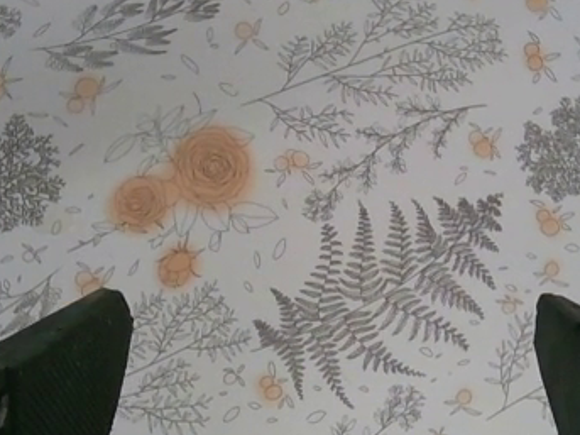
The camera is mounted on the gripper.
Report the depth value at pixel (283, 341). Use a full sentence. Relative to the camera, pixel (283, 341) sits at a depth of 35.9 centimetres.
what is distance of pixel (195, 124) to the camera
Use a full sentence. The camera depth at pixel (195, 124) is 36.2 centimetres.
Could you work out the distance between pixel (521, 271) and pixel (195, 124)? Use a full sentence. distance from pixel (521, 271) to pixel (195, 124) is roughly 20.1 centimetres
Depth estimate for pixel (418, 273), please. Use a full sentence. The camera's distance to pixel (418, 273) comes out to 36.8 centimetres.
